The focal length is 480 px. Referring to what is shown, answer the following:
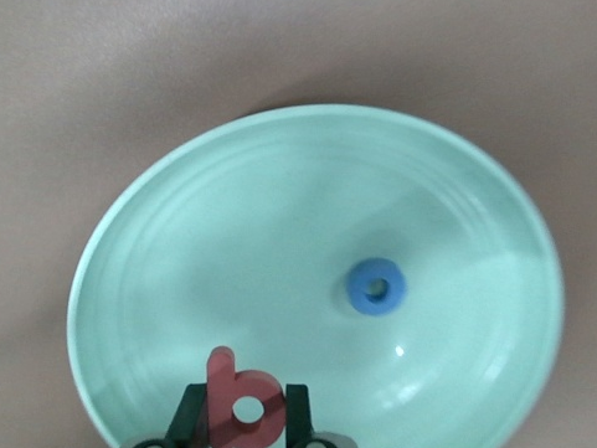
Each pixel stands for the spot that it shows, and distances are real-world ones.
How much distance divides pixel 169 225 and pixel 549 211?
159 millimetres

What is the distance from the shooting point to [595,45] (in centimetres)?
18.7

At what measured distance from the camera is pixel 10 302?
20.0 cm

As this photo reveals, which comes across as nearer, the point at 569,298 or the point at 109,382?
the point at 109,382

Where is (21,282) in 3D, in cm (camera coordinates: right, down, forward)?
(-11.7, 2.5, 19.7)

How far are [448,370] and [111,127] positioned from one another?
0.179 metres

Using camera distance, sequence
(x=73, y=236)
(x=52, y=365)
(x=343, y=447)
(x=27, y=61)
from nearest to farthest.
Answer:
(x=343, y=447) < (x=27, y=61) < (x=73, y=236) < (x=52, y=365)

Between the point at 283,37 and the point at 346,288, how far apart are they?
102 millimetres

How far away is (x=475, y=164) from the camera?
173 mm

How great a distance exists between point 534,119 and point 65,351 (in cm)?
22.3

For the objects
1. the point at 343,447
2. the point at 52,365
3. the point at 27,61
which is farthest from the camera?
the point at 52,365

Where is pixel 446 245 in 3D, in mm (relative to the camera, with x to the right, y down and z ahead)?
(60, 9, 200)

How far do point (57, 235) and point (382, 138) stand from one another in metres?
0.134

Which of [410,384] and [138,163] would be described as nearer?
[138,163]

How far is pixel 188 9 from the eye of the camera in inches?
6.61

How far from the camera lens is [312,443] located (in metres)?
0.118

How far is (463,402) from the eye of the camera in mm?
223

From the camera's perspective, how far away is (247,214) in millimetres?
189

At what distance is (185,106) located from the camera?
0.179 m

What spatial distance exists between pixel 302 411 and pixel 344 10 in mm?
136

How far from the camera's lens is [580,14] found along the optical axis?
0.598ft

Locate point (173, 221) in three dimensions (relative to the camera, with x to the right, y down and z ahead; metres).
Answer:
(-0.049, -0.001, 0.184)

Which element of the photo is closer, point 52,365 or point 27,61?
point 27,61
